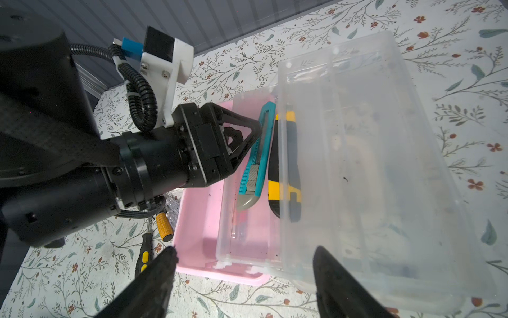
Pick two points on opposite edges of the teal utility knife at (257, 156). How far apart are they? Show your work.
Physical span ≈ 15.7 cm
Edge pixels: (245, 209), (271, 101)
Span in pixels = √((271 - 245)² + (209 - 101)²) = 111 px
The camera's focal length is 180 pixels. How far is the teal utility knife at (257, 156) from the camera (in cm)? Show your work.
Depth = focal length × physical span / span in pixels = 180 × 15.7 / 111 = 25.5 cm
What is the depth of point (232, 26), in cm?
54.2
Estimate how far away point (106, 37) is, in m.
0.591
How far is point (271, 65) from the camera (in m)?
0.434
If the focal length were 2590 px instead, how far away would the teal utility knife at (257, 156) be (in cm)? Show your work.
Depth = focal length × physical span / span in pixels = 2590 × 15.7 / 111 = 366.3 cm
